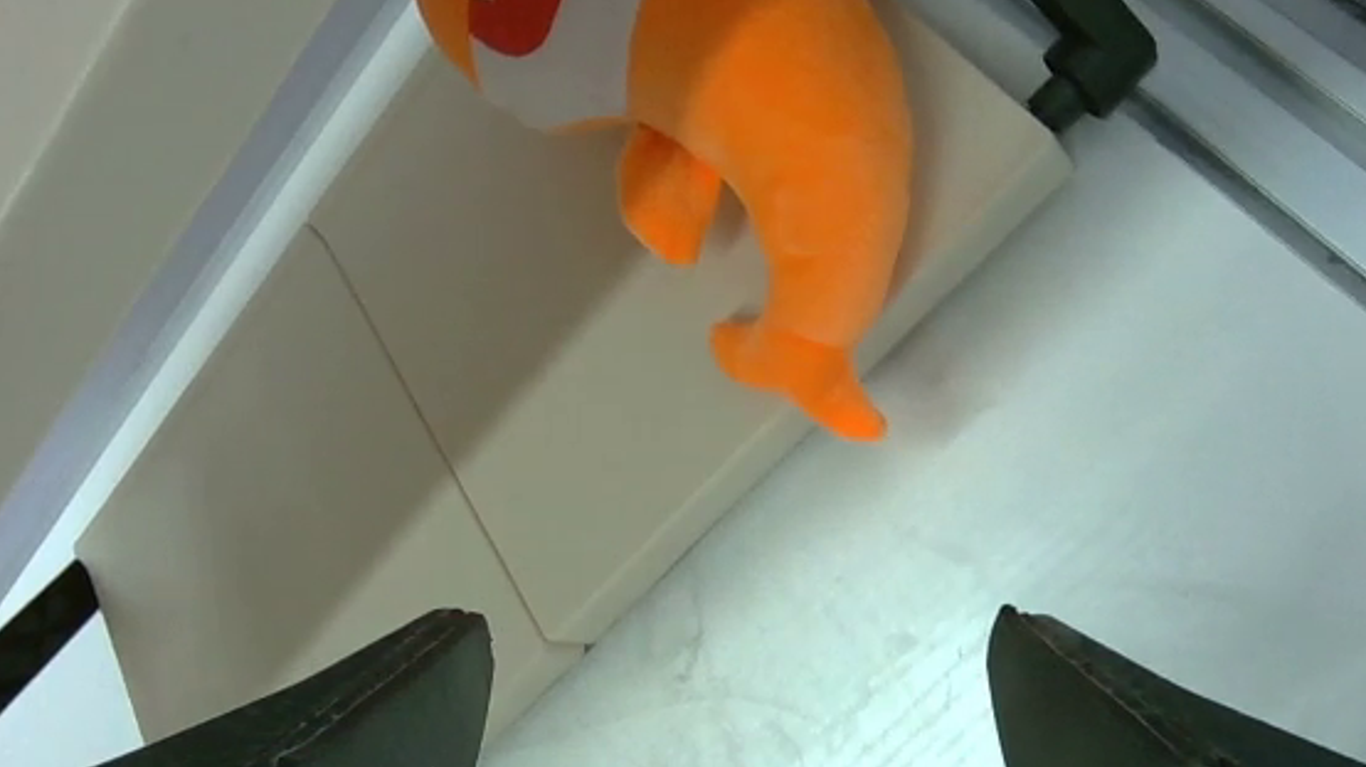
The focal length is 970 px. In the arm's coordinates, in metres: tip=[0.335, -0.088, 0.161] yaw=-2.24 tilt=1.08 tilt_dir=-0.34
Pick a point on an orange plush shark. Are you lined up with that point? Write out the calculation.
Orange plush shark: pixel (721, 30)
Spot straight below the gripper: (1010, 619)
Gap right in the image ≈ -0.046 m
Gap up in the image ≈ 0.151 m
Image right, in the arm's axes = (cos(yaw), sin(yaw)) = (cos(-2.24), sin(-2.24)) = (-0.620, -0.784)
Image up, in the arm's axes = (-sin(yaw), cos(yaw)) = (0.784, -0.620)
Move = gap right · image right + gap up · image up = -0.046 · (-0.620, -0.784) + 0.151 · (0.784, -0.620) = (0.147, -0.058) m
Goal = tip + move = (0.335, -0.088) + (0.147, -0.058) = (0.482, -0.146) m
Length of the move = √(0.147² + (-0.058)²) = 0.158 m
Lined up (within 0.02 m)? 0.158 ≥ 0.02, so no
